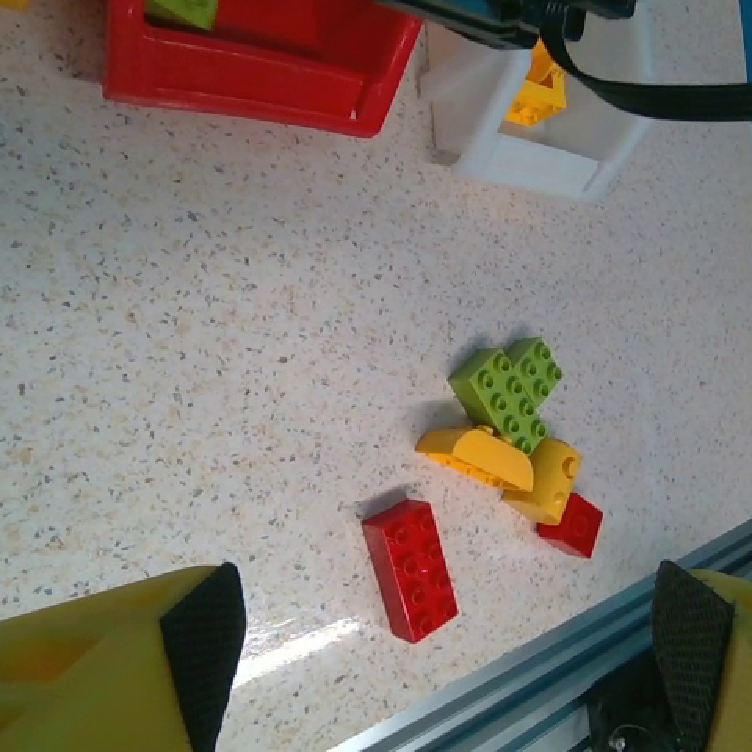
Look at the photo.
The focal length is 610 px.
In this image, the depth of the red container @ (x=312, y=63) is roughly 25.7 cm.
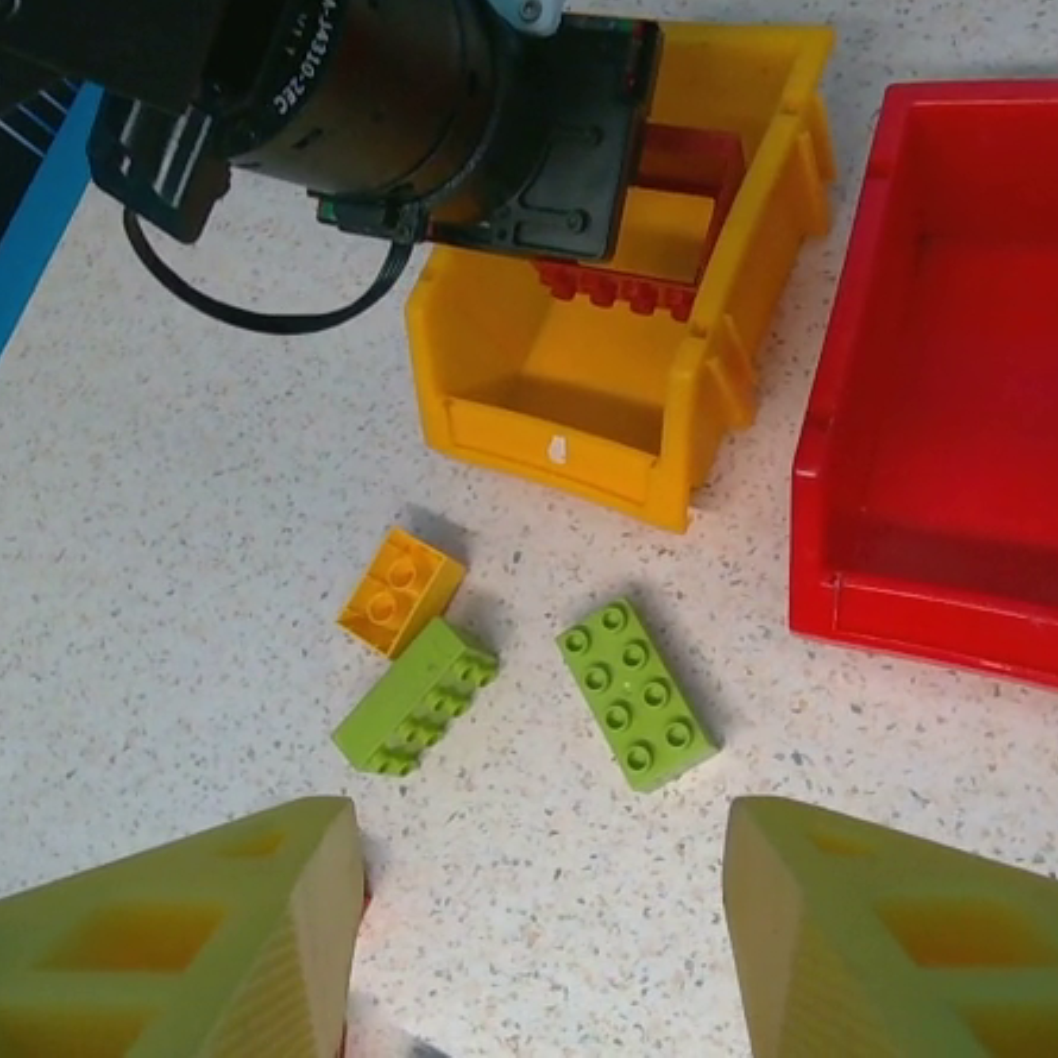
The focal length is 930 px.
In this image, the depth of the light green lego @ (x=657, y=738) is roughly 32.4 cm.
